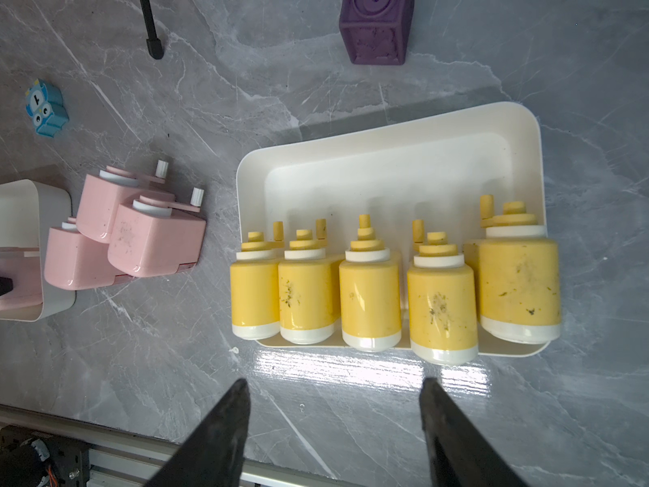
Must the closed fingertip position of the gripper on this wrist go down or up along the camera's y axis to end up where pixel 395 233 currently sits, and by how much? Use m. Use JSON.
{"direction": "up", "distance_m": 0.058}

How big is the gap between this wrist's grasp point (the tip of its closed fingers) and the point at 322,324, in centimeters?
12.2

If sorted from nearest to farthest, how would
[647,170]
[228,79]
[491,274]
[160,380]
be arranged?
[491,274]
[647,170]
[228,79]
[160,380]

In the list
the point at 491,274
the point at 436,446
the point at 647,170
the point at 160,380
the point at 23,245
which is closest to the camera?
the point at 436,446

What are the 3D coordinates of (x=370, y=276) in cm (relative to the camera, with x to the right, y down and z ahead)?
(3.3, 2.2, 19.7)

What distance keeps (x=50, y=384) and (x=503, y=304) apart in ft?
2.125

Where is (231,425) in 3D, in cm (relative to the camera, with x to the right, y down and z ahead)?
(-2.7, 4.9, 8.1)

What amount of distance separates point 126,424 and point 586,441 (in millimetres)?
544

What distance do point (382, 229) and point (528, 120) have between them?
0.143 meters

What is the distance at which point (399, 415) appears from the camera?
27.9 cm

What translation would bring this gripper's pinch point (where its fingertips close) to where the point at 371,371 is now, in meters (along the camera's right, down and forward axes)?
(0.046, 0.077, 0.191)

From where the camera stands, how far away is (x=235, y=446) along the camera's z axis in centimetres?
8.5

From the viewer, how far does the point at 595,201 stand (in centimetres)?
22.0

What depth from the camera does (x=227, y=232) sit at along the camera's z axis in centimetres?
34.2

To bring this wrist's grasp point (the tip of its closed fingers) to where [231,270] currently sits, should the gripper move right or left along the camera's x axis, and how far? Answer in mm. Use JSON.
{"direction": "left", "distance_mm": 85}

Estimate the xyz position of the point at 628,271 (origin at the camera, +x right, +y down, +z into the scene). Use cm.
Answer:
(25.0, 2.1, 21.4)

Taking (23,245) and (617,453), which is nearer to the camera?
(617,453)

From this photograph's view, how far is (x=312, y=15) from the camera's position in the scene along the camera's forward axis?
0.298 m

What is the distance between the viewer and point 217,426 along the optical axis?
0.245 ft

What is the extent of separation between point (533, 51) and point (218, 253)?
0.379m

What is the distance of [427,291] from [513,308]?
0.052 metres

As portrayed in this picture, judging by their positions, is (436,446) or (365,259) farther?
(365,259)

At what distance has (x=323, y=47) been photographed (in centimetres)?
29.5

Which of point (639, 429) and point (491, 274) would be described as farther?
point (639, 429)

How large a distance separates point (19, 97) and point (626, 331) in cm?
84.6

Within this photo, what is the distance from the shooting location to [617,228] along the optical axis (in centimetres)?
21.5

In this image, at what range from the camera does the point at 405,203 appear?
10.55 inches
